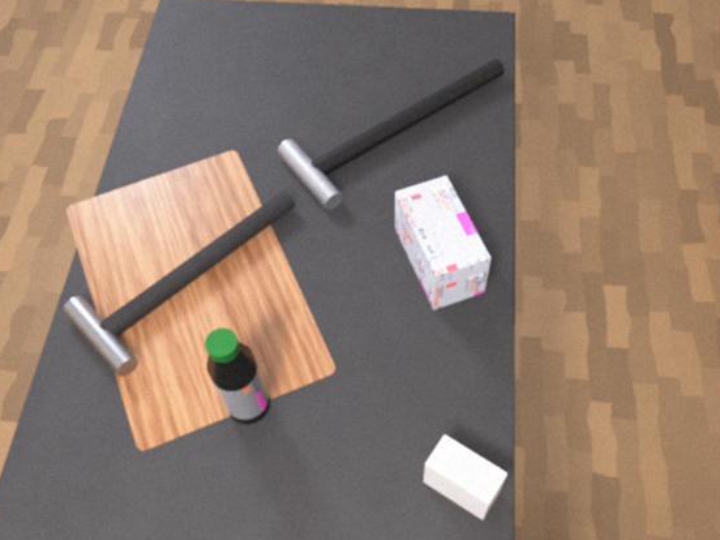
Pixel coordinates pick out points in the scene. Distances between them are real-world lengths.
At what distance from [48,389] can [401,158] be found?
0.512 metres

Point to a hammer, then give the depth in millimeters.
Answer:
(166, 287), 895 millimeters

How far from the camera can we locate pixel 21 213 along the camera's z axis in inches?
81.39

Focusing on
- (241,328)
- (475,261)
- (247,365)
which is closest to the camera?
(247,365)

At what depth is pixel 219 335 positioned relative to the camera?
2.342 ft

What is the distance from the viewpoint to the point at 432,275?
2.769ft

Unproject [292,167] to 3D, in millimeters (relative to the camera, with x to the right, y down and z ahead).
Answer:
(-86, -131, 992)

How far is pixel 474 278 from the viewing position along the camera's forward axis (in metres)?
0.862

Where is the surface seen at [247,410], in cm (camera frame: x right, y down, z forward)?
(-11.7, 14.5, 79.3)

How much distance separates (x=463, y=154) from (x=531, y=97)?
130.1cm

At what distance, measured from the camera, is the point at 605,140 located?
2.120 meters

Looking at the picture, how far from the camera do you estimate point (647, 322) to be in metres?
1.815

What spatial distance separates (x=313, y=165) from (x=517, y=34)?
1585mm

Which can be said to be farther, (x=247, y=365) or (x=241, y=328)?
(x=241, y=328)

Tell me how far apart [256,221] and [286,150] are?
114 millimetres

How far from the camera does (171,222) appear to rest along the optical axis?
97.4cm

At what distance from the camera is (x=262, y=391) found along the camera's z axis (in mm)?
795

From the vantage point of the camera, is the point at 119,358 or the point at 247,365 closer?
the point at 247,365

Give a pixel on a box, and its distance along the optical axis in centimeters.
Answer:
(463,476), 72.3 centimeters

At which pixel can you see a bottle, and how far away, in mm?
(236, 377), 733 mm
